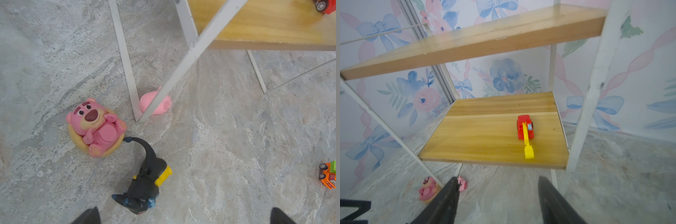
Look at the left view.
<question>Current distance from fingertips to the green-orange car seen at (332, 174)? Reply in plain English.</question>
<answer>Right now, the green-orange car seen at (332, 174) is 420 mm from the gripper tips.</answer>
